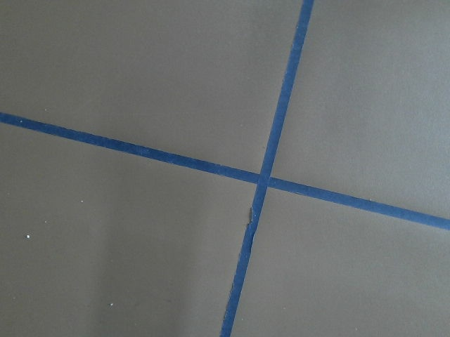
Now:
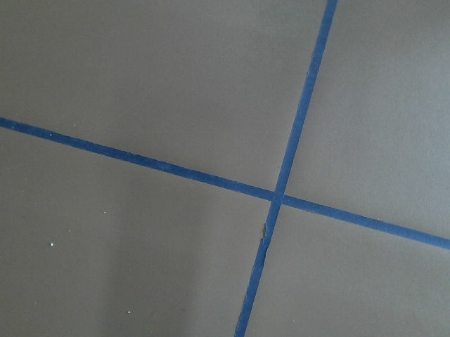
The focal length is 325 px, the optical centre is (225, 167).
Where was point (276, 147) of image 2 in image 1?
[261, 127]
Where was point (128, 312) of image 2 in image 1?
[111, 304]
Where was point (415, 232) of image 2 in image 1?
[410, 212]
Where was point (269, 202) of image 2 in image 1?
[255, 185]
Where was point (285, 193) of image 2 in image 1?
[272, 175]
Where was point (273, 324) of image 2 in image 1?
[262, 312]
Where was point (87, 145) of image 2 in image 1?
[60, 131]
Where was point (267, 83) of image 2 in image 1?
[249, 58]
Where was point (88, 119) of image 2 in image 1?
[60, 103]
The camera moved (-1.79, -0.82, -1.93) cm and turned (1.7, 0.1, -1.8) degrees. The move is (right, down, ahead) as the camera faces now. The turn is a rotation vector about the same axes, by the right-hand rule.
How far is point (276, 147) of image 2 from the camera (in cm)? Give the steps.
Match in image 1: (261, 127)
Lens distortion: small
With the camera's turn undone = (261, 127) rotated by (-1.7, -0.1, 1.8) degrees = (261, 138)
Disparity in x = 261 - 276 = -15 px
Pixels from centre = 261 - 225 = 36 px
Depth = (focal length × move right - pixels from centre × move ahead) / disparity = (325 × (-1.79) - 36 × (-1.93)) / (-15) = (-581.75 - (-69.48)) / (-15) = -512.27 / (-15) = 34.2 cm
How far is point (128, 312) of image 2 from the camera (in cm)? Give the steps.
Match in image 1: (111, 304)
Lens distortion: small
With the camera's turn undone = (111, 304) rotated by (-1.7, -0.1, 1.8) degrees = (104, 312)
Disparity in x = 104 - 128 = -24 px
Pixels from centre = 104 - 225 = -121 px
Depth = (focal length × move right - pixels from centre × move ahead) / disparity = (325 × (-1.79) - (-121) × (-1.93)) / (-24) = (-581.75 - 233.53) / (-24) = -815.28 / (-24) = 34.0 cm
